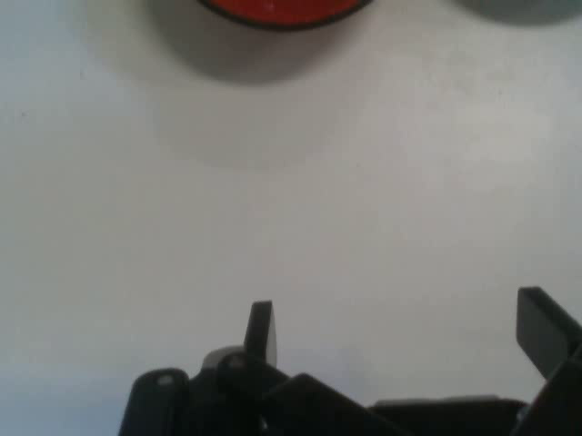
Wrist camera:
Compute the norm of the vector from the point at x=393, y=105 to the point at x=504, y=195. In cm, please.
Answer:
9
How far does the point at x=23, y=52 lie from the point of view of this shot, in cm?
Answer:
35
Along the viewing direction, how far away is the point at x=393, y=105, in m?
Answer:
0.35
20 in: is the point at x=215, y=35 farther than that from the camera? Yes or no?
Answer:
No
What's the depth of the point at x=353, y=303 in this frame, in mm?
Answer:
349
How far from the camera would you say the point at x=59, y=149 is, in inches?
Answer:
14
